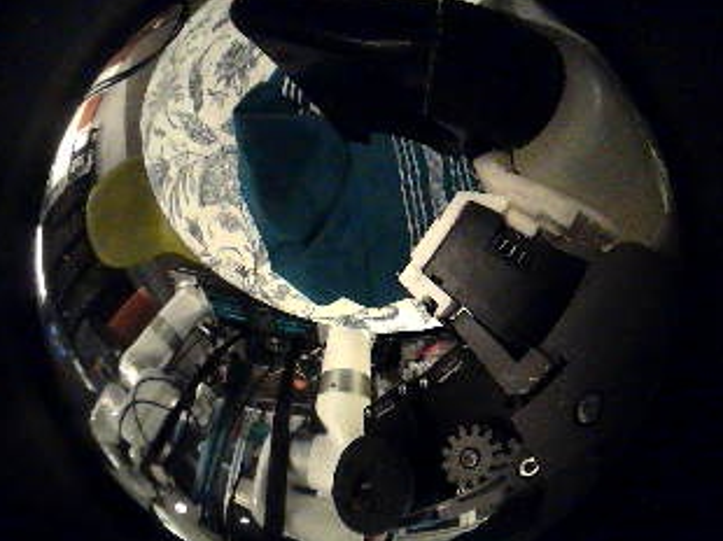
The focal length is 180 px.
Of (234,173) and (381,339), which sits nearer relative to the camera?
(234,173)

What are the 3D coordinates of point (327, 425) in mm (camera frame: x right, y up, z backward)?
(-52, -247, -224)

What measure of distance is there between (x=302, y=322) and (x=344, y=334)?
0.127 m

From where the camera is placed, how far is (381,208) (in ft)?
0.556

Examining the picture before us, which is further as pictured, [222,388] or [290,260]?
[222,388]

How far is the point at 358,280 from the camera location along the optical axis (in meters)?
0.189

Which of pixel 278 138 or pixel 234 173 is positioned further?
pixel 234 173

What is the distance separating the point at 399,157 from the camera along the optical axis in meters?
0.145

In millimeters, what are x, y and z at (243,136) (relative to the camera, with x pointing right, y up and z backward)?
(-106, 120, -115)

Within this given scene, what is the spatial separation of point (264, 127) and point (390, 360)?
5.302 ft

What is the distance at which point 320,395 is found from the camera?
0.268 metres

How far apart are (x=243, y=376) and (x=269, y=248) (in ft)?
2.114

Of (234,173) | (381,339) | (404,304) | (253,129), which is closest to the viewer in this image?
(253,129)

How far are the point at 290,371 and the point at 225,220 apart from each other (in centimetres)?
32.1

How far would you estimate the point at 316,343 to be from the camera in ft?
1.528

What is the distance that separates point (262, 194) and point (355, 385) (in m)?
0.314

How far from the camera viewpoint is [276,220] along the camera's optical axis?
0.561 feet

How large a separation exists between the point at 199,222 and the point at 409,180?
1.012ft

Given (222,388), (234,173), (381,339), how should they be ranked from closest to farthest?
(234,173) < (222,388) < (381,339)

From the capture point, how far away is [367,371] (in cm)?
31.6

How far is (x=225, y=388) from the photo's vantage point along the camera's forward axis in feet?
1.466

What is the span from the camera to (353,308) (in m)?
0.293

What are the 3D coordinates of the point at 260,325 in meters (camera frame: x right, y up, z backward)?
(-0.278, -0.152, -0.438)
